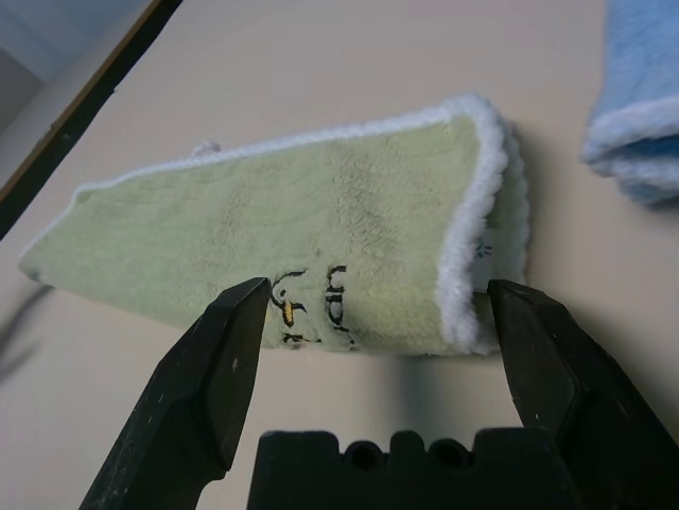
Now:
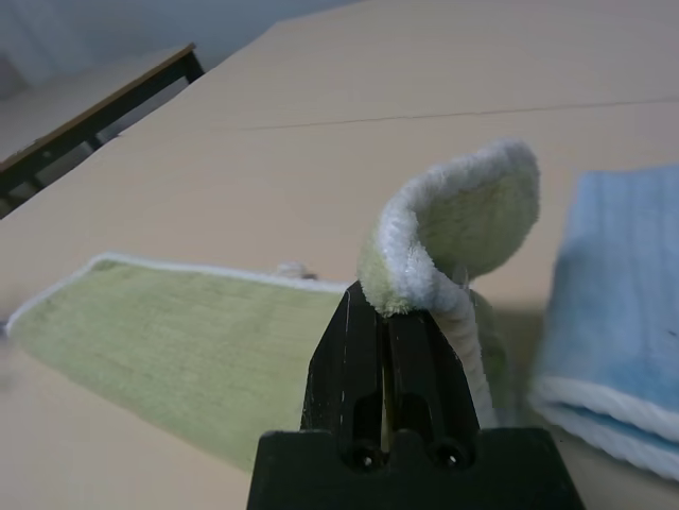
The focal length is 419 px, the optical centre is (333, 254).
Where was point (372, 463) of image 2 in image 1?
on the gripper
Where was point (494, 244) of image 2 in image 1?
moved
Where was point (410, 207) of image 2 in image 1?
moved
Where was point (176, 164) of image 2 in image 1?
[165, 93]
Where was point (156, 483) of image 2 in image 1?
hidden
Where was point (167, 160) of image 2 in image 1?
[156, 94]
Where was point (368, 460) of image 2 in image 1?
on the gripper
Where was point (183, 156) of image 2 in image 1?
[170, 84]
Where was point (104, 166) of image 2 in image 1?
[105, 122]
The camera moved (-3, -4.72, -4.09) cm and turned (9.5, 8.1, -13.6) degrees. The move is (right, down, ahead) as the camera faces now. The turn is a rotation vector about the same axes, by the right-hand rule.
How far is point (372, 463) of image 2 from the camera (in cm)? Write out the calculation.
Match in image 1: it moves with the camera, so can't triangulate
Estimated depth ~ 6.7 cm
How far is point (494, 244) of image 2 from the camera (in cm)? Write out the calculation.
Match in image 1: it moved, so can't triangulate
Estimated depth ~ 15.2 cm
